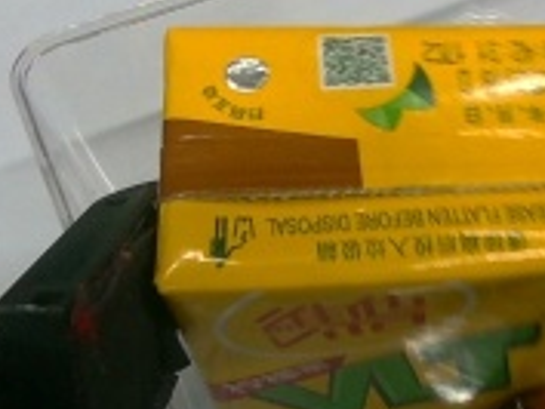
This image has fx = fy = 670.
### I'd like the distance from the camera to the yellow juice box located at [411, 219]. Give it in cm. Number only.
7.5

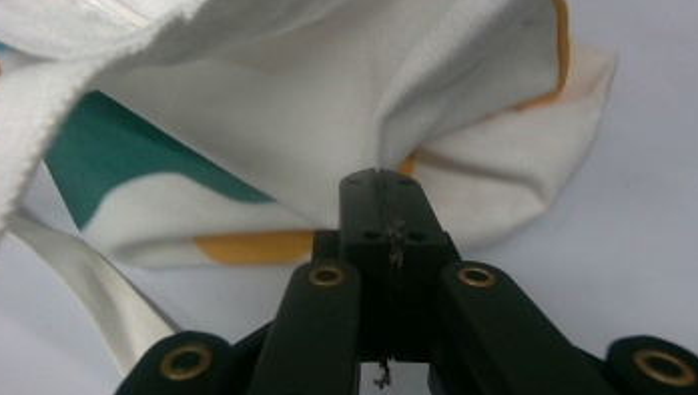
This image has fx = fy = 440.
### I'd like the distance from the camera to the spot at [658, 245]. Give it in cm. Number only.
17.6

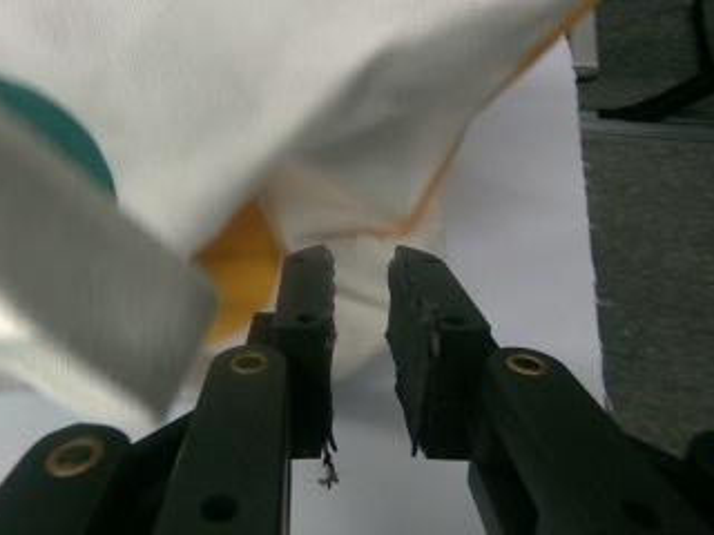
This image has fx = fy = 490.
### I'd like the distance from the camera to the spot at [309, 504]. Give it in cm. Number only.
17.2

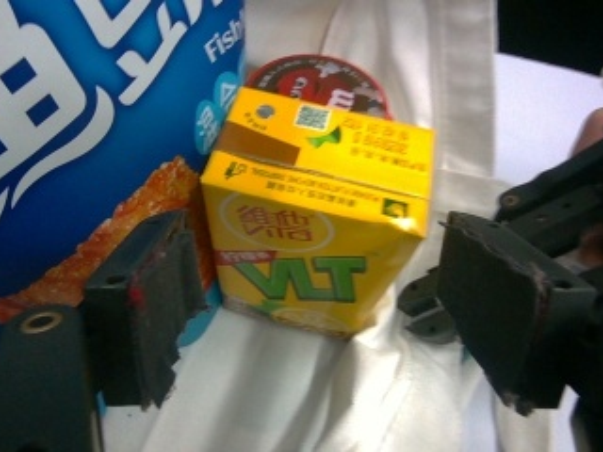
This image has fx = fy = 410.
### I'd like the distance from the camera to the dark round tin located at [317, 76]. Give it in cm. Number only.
18.4

